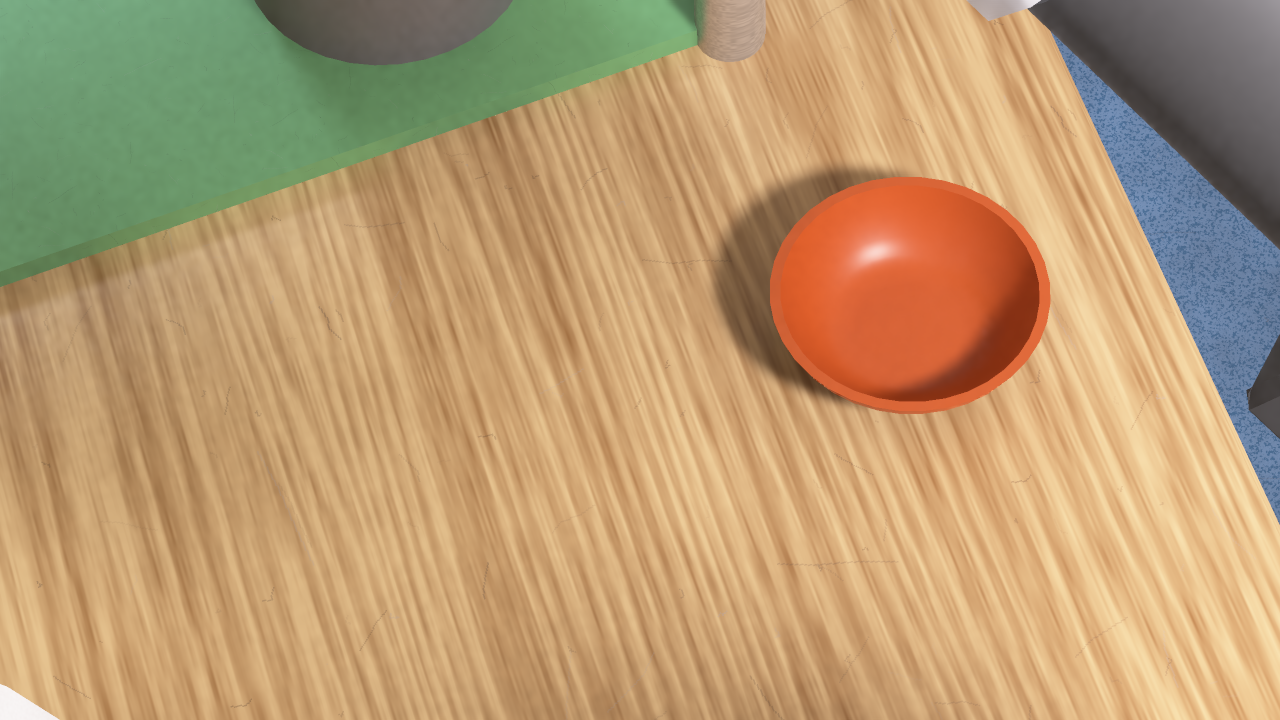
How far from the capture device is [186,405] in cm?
109.0

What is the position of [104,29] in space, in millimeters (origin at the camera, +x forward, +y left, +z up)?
(1152, 159, 98)

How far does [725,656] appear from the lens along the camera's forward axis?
3.421 ft

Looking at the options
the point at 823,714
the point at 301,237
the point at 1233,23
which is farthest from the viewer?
the point at 301,237

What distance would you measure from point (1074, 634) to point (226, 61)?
305 millimetres

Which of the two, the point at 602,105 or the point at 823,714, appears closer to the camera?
the point at 823,714

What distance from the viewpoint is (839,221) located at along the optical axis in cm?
109.6

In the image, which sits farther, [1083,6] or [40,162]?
[40,162]

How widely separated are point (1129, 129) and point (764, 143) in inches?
44.49

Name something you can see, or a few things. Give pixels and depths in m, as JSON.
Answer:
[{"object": "bowl", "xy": [910, 294], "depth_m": 1.098}]

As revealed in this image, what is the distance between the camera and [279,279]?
1.112 meters

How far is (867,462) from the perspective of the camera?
107.4 centimetres

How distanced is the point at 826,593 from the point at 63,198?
252 mm

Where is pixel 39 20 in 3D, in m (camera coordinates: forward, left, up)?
(1.155, 0.178, 0.101)

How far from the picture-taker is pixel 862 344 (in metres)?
1.089

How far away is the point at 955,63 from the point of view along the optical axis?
1146 mm

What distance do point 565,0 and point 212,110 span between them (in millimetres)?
110

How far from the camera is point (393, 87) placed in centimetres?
113.8
